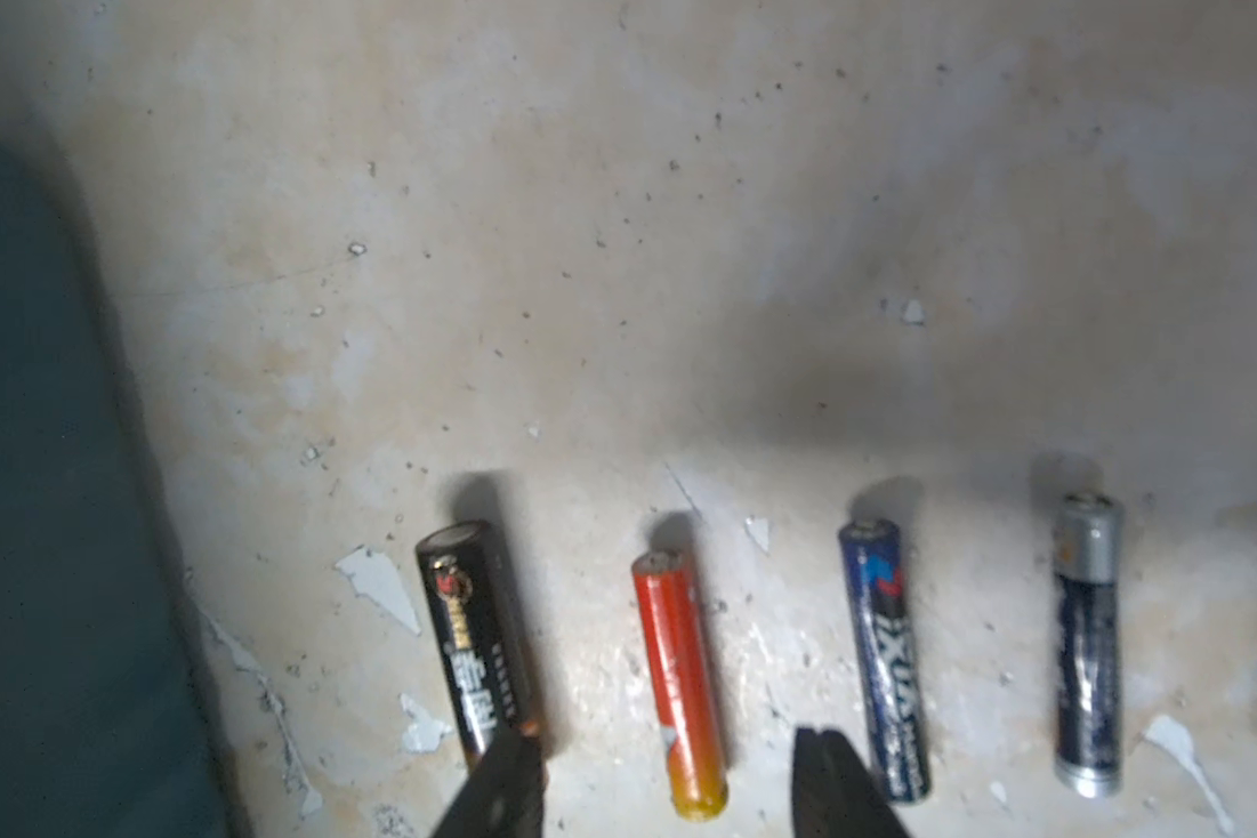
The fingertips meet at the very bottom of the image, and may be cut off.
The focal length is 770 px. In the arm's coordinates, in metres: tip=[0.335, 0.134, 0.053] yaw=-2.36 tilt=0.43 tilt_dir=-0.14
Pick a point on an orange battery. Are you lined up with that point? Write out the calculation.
Orange battery: at (659, 570)
Spot straight below the gripper: (727, 616)
Gap right in the picture: about -0.010 m
Gap up in the picture: about 0.011 m
Picture right, in the arm's axes = (cos(yaw), sin(yaw)) = (cos(-2.36), sin(-2.36)) = (-0.710, -0.704)
Picture up, in the arm's axes = (-sin(yaw), cos(yaw)) = (0.704, -0.710)
Move = gap right * picture right + gap up * picture up = -0.010 * (-0.710, -0.704) + 0.011 * (0.704, -0.710) = (0.015, -0.001) m
Goal = tip + move = (0.335, 0.134) + (0.015, -0.001) = (0.350, 0.133) m
Length of the move = sqrt(0.015^2 + (-0.001)^2) = 0.015 m
Lined up (within 0.02 m)? 0.015 < 0.02, so yes
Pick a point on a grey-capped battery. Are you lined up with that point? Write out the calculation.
Grey-capped battery: at (1085, 528)
Spot straight below the gripper: (727, 616)
Gap right in the picture: about 0.054 m
Gap up in the picture: about 0.024 m
Picture right, in the arm's axes = (cos(yaw), sin(yaw)) = (cos(-2.36), sin(-2.36)) = (-0.710, -0.704)
Picture up, in the arm's axes = (-sin(yaw), cos(yaw)) = (0.704, -0.710)
Move = gap right * picture right + gap up * picture up = 0.054 * (-0.710, -0.704) + 0.024 * (0.704, -0.710) = (-0.021, -0.055) m
Goal = tip + move = (0.335, 0.134) + (-0.021, -0.055) = (0.314, 0.079) m
Length of the move = sqrt((-0.021)^2 + (-0.055)^2) = 0.059 m
Lined up (within 0.02 m)? 0.059 >= 0.02, so no
